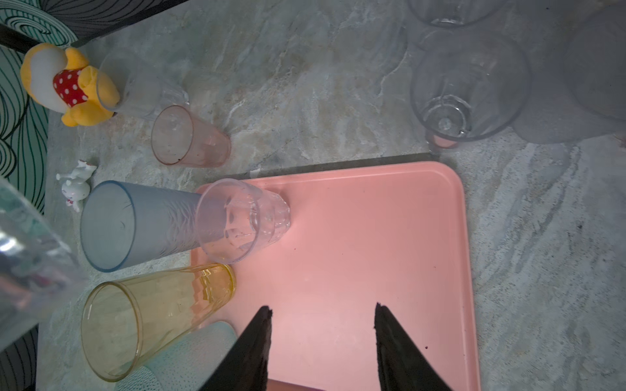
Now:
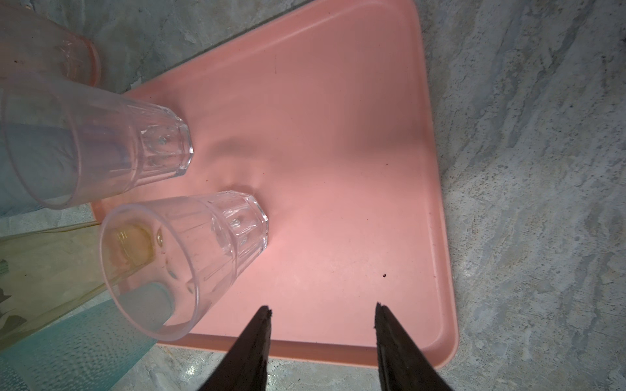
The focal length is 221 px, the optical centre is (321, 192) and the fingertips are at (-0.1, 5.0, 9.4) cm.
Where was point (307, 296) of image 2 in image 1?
[362, 356]
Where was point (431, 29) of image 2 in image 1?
[468, 192]
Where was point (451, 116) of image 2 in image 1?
[479, 245]
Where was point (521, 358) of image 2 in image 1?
out of view
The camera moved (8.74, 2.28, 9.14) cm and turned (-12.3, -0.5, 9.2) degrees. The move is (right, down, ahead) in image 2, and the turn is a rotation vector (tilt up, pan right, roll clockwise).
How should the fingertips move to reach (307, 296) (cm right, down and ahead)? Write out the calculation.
Same point in image 1: (362, 356)
Lens distortion: small
Without the rotation = (362, 356) rotated by (12.3, 0.5, -9.2) degrees = (378, 285)
Parallax in x = 378 - 307 = 71 px
Pixels from centre = 378 - 321 = 57 px
Depth = (focal length * move right - pixels from centre * move ahead) / parallax = (221 * 8.74 - 57 * 9.14) / 71 = (1931.54 - 520.98) / 71 = 1410.56 / 71 = 19.9 cm
Right of the camera ~ -1.2 cm
Down from the camera ~ 8.9 cm
Offset = (right, down, depth) - fingertips = (-1.2, 8.9, 19.9) - (-0.1, 5.0, 9.4) = (-1.1, 3.9, 10.5) cm
Is that point where the fingertips would close? no
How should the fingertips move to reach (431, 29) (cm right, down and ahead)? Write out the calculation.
Same point in image 1: (468, 192)
Lens distortion: small, but non-square pixels can throw off triangulation
Depth by eye ~ 14.4 cm
Right of the camera ~ 7.2 cm
Down from the camera ~ -10.0 cm
Offset = (right, down, depth) - fingertips = (7.2, -10.0, 14.4) - (-0.1, 5.0, 9.4) = (7.3, -15.0, 5.0) cm
Is that point where the fingertips would close? no
